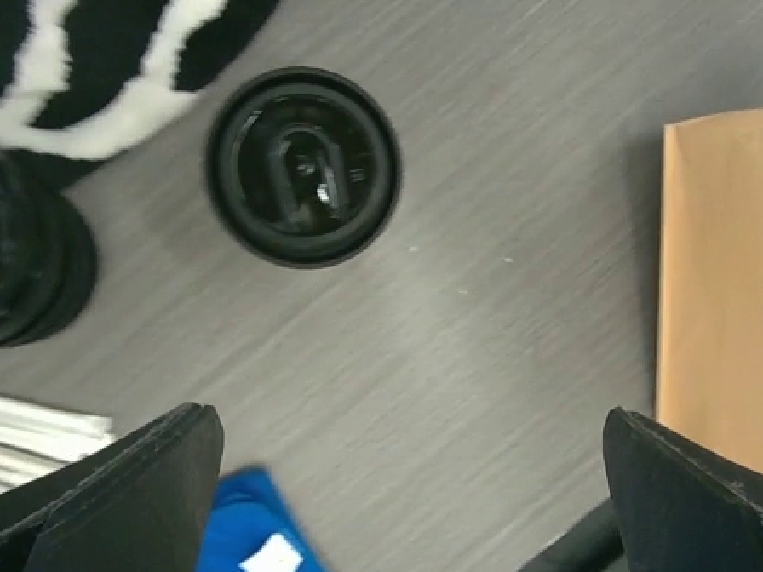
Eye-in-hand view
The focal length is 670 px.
Which way is the lid at pixel (305, 162) from the fingertips, left or right, and how far? Measure in centimetres. Left: 4.7cm.
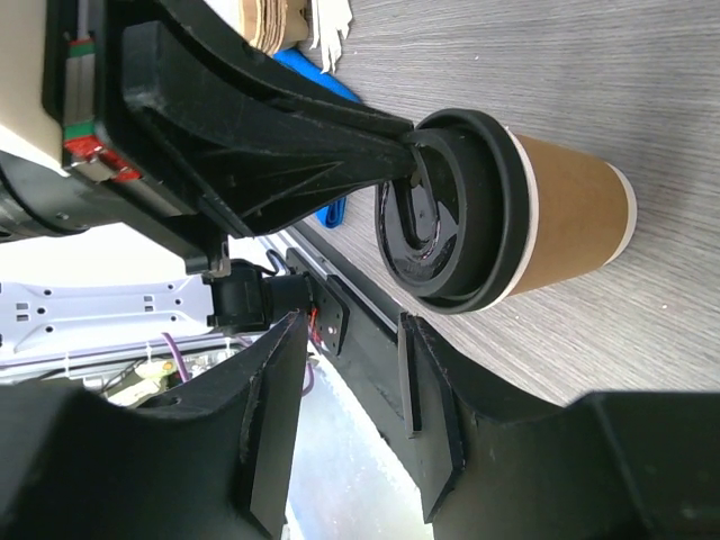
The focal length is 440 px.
Which way is the blue cloth at pixel (331, 216) from the fingertips, left or right, and how far? Measure in centimetres. Left: 3.4cm.
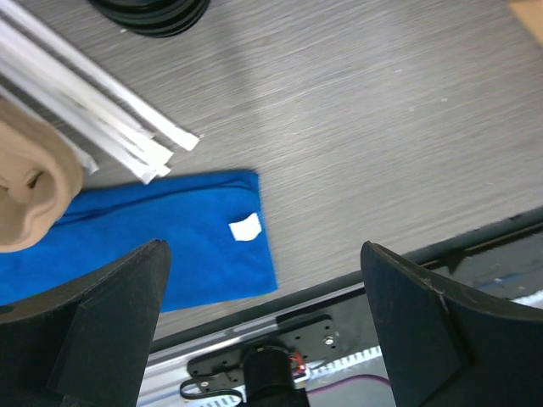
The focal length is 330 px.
Which way is the thin white stick at pixel (187, 140) from the fingertips, left or right, and how far? Measure in centimetres. Left: 7.2cm.
